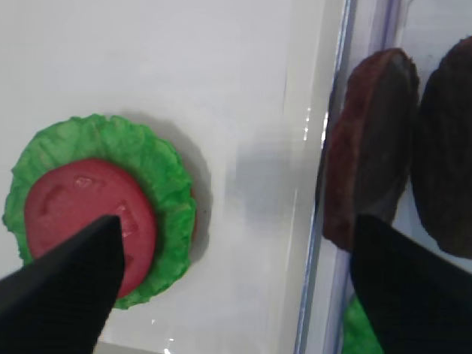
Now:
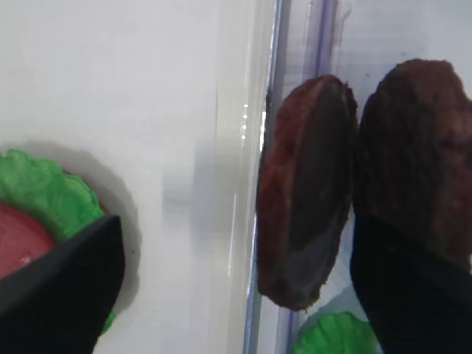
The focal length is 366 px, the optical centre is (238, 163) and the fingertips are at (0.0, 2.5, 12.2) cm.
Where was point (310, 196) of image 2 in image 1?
[374, 154]
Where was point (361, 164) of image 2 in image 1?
[421, 138]
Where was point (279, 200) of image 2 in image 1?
[348, 151]
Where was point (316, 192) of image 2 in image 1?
[379, 153]
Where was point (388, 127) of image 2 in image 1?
[448, 98]
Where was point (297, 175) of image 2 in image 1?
[365, 130]
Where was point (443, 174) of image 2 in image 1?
out of view
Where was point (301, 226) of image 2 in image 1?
[364, 178]
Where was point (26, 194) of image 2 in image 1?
[123, 154]
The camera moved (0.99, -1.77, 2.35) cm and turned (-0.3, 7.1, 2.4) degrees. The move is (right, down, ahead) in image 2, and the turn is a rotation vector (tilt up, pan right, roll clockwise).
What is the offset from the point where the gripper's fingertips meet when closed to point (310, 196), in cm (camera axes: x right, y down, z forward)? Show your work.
Same point in image 1: (374, 154)
Lens distortion: small
With the camera's turn undone = (374, 154) rotated by (0.3, -7.1, -2.4) degrees = (324, 148)
Disparity in y = 148 - 196 = -48 px
Pixels from centre = 148 - 163 = -15 px
Depth = (focal length * move down - pixels from centre * move ahead) / disparity = (366 * (-1.77) - (-15) * 2.35) / (-48) = (-647.82 - (-35.25)) / (-48) = -612.57 / (-48) = 12.8 cm
Right of the camera = (x - centre x) * depth / focal length = (310 - 238) * 12.8 / 366 = 2.5 cm
Down from the camera = (y - centre y) * depth / focal length = (196 - 163) * 12.8 / 366 = 1.2 cm
Offset = (right, down, depth) - fingertips = (2.5, 1.2, 12.8) - (0.0, 2.5, 12.2) = (2.5, -1.3, 0.6) cm
Would the fingertips close on that exact spot? maybe
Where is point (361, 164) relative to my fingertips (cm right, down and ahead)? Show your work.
Same point in image 1: (421, 138)
Lens distortion: small
With the camera's turn undone = (421, 138) rotated by (0.3, -7.1, -2.4) degrees = (366, 131)
Disparity in y = 131 - 164 = -33 px
Pixels from centre = 131 - 163 = -32 px
Depth = (focal length * move down - pixels from centre * move ahead) / disparity = (366 * (-1.77) - (-32) * 2.35) / (-33) = (-647.82 - (-75.2)) / (-33) = -572.62 / (-33) = 17.4 cm
Right of the camera = (x - centre x) * depth / focal length = (361 - 238) * 17.4 / 366 = 5.8 cm
Down from the camera = (y - centre y) * depth / focal length = (164 - 163) * 17.4 / 366 = 0.0 cm
Offset = (right, down, depth) - fingertips = (5.8, 0.0, 17.4) - (0.0, 2.5, 12.2) = (5.8, -2.5, 5.2) cm
Would the fingertips close on that exact spot? no
